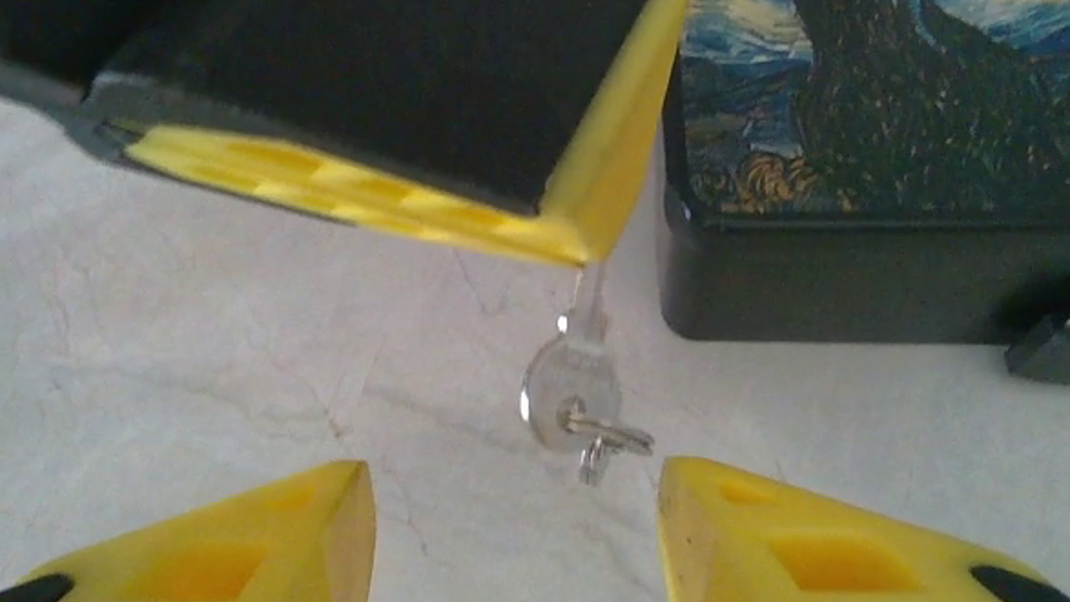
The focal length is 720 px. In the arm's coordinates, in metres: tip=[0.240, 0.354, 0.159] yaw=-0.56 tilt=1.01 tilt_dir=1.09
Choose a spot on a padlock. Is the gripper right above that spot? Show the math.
Padlock: at (1061, 331)
Going straight down, the gripper lands at: (570, 588)
Error right in the image ≈ 0.140 m
Error up in the image ≈ 0.058 m
Image right, in the arm's axes = (cos(yaw), sin(yaw)) = (cos(-0.56), sin(-0.56)) = (0.847, -0.531)
Image up, in the arm's axes = (-sin(yaw), cos(yaw)) = (0.531, 0.847)
Move = error right × image right + error up × image up = 0.140 × (0.847, -0.531) + 0.058 × (0.531, 0.847) = (0.149, -0.025) m
Target = tip + move = (0.240, 0.354) + (0.149, -0.025) = (0.389, 0.329) m
Length of the move = √(0.149² + (-0.025)²) = 0.151 m
Lined up (within 0.02 m)? 0.151 ≥ 0.02, so no
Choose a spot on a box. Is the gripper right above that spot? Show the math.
Box: at (875, 24)
Going straight down, the gripper lands at: (570, 588)
Error right in the image ≈ 0.095 m
Error up in the image ≈ 0.129 m
Image right, in the arm's axes = (cos(yaw), sin(yaw)) = (cos(-0.56), sin(-0.56)) = (0.847, -0.531)
Image up, in the arm's axes = (-sin(yaw), cos(yaw)) = (0.531, 0.847)
Move = error right × image right + error up × image up = 0.095 × (0.847, -0.531) + 0.129 × (0.531, 0.847) = (0.149, 0.059) m
Target = tip + move = (0.240, 0.354) + (0.149, 0.059) = (0.389, 0.413) m
Length of the move = √(0.149² + 0.059²) = 0.160 m
Lined up (within 0.02 m)? 0.160 ≥ 0.02, so no
